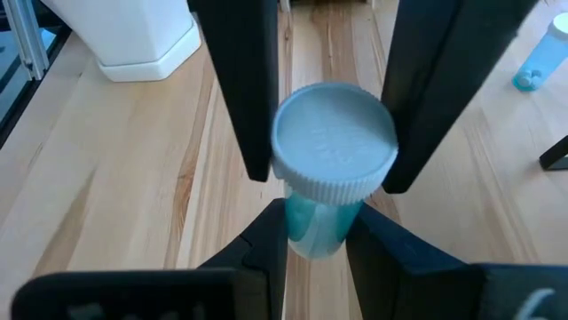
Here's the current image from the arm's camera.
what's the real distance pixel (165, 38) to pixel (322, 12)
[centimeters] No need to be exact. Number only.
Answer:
19
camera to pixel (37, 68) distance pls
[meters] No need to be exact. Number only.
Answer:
0.36
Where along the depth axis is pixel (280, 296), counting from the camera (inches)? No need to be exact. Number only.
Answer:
3
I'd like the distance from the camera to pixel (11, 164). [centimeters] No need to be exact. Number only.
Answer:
30
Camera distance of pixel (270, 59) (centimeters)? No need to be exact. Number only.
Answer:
6
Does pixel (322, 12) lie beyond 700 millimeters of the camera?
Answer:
No.
